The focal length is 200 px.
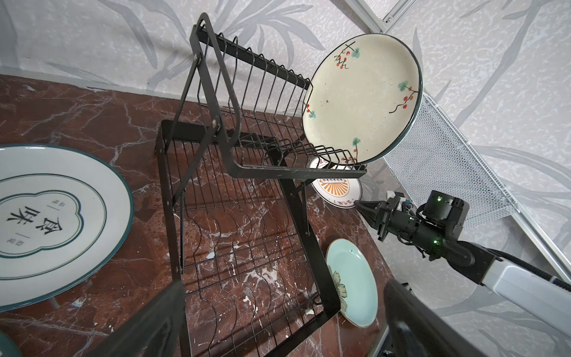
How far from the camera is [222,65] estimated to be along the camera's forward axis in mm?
200

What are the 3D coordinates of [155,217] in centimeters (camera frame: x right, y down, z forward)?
(-22.4, 6.5, 35.0)

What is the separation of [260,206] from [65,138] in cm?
36.6

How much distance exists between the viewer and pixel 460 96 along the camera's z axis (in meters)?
0.575

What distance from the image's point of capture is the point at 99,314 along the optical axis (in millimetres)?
256

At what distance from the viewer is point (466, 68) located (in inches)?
22.04

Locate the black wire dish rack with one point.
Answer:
(231, 216)

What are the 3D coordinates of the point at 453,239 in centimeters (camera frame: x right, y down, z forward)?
(35.1, 11.9, 41.4)

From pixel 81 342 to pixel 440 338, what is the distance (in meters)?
0.365

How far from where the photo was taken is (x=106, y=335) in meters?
0.251

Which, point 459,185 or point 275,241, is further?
point 459,185

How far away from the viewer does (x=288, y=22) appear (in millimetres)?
520

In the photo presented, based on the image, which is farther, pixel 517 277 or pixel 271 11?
pixel 271 11

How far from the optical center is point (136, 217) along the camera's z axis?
0.331 metres

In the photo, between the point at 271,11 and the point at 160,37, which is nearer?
the point at 160,37

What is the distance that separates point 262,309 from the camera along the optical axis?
378 millimetres

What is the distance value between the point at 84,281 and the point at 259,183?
352 mm

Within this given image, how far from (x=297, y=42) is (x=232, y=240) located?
1.776ft

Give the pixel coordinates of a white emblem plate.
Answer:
(46, 222)
